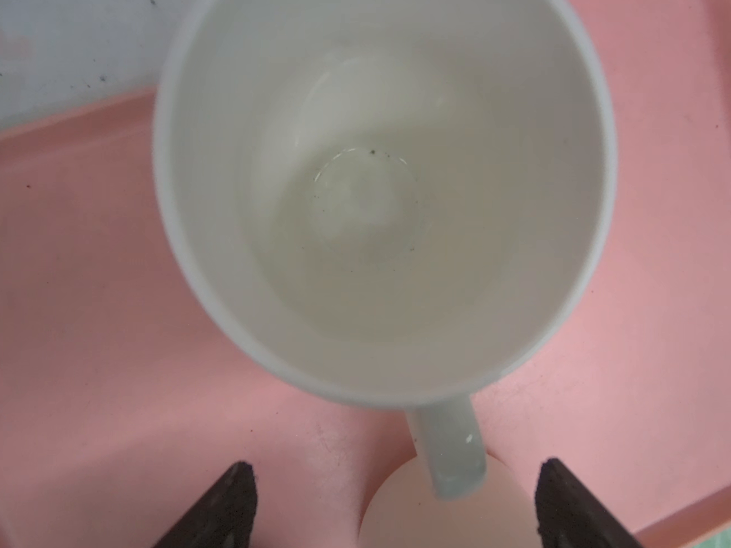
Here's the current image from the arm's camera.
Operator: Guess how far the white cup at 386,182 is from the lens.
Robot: ~16.2 cm
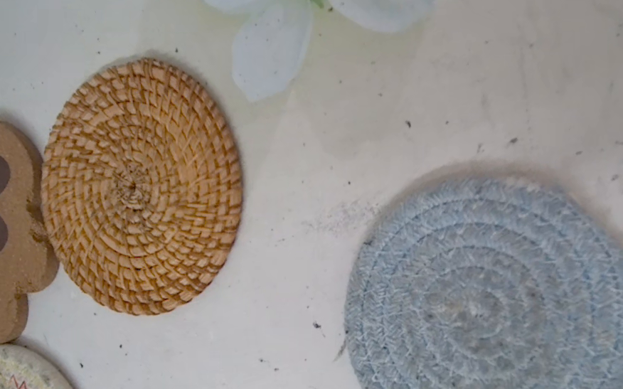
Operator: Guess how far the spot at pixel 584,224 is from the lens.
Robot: ~16.5 cm
